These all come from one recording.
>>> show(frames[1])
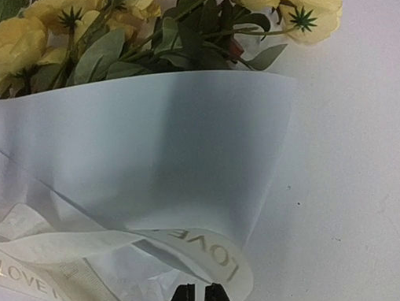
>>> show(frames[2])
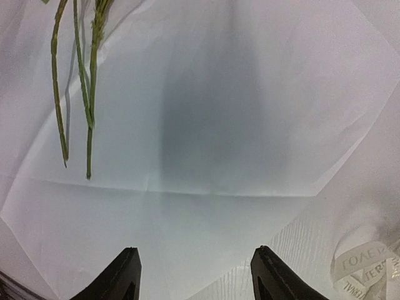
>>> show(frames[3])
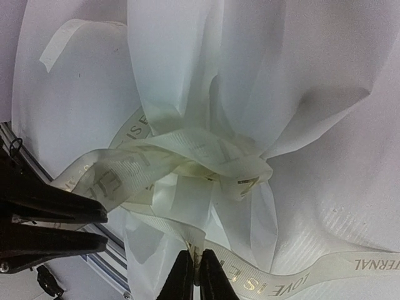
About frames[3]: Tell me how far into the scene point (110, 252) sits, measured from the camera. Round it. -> 24 cm
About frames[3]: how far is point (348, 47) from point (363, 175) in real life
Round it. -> 8 cm
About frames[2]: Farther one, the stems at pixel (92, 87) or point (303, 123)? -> the stems at pixel (92, 87)
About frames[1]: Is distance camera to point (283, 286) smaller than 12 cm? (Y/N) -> N
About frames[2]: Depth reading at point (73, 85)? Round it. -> 21 cm
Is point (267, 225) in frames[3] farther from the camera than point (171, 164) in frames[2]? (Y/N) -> N
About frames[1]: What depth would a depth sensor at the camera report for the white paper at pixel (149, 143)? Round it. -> 14 cm
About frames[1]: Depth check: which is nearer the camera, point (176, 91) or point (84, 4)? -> point (176, 91)
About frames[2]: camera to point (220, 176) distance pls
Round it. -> 19 cm
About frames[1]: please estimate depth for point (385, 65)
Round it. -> 21 cm
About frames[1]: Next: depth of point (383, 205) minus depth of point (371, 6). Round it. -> -6 cm
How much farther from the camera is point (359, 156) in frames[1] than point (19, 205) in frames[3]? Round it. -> 12 cm
